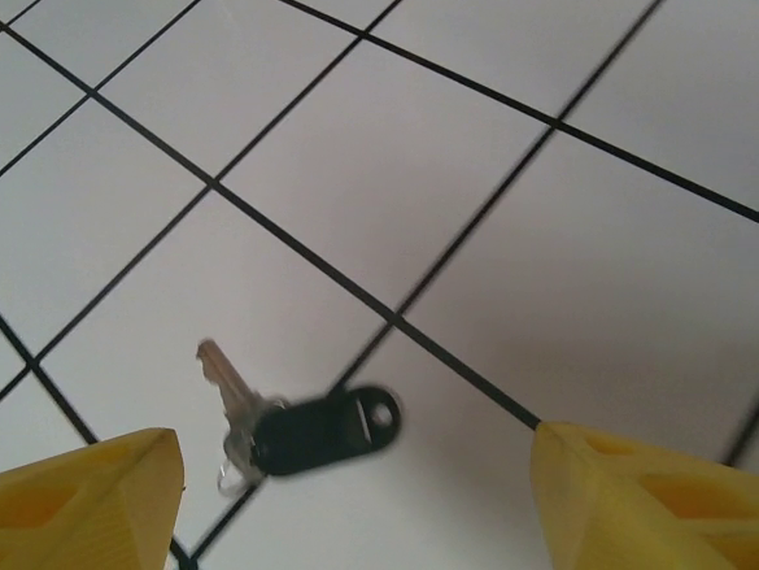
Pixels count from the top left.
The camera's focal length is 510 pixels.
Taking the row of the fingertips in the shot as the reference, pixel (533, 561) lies below it.
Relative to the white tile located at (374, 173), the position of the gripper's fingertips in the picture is lower.
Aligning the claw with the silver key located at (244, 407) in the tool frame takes 3.6 cm left and 4.8 cm down.
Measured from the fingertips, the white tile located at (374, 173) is 13.2 cm away.
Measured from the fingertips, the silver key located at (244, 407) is 8.8 cm away.
